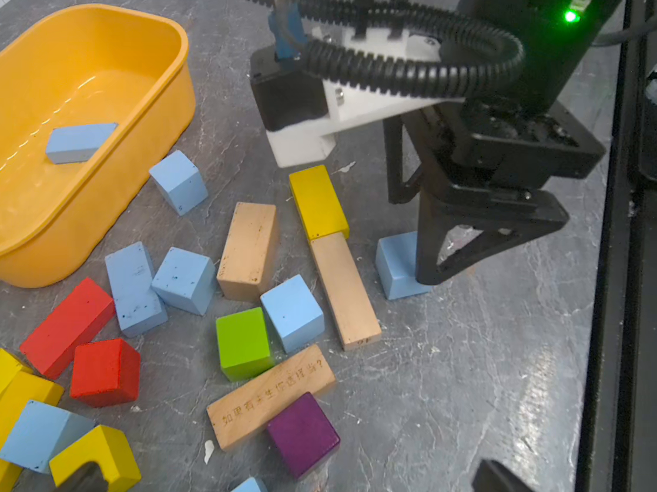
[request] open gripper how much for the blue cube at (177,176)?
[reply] 1.2 inches
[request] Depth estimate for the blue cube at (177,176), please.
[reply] 11.9 inches
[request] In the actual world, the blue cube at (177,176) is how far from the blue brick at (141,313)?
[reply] 3.9 inches
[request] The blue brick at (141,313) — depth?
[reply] 10.4 inches
